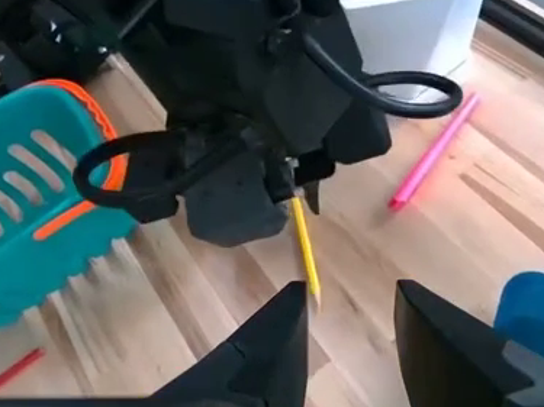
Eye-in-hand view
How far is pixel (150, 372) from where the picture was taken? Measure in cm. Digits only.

39.8

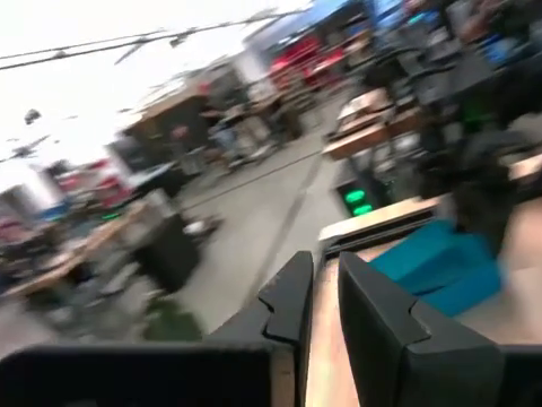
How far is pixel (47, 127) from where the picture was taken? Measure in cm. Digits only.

437.0

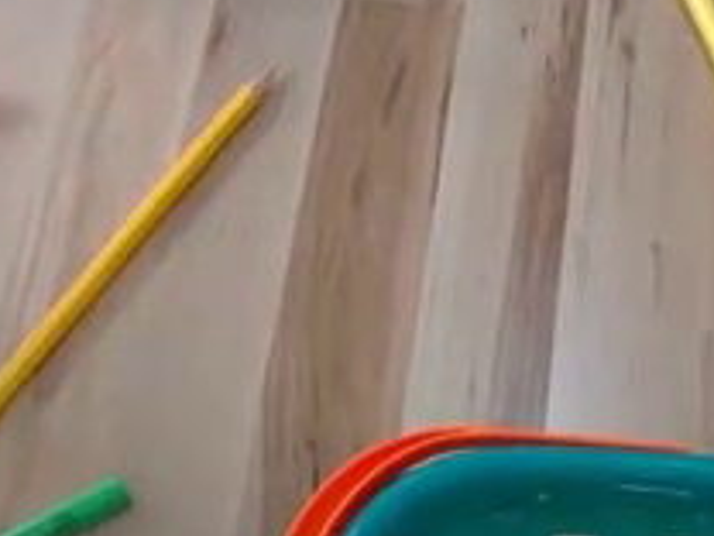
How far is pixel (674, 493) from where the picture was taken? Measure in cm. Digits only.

23.4

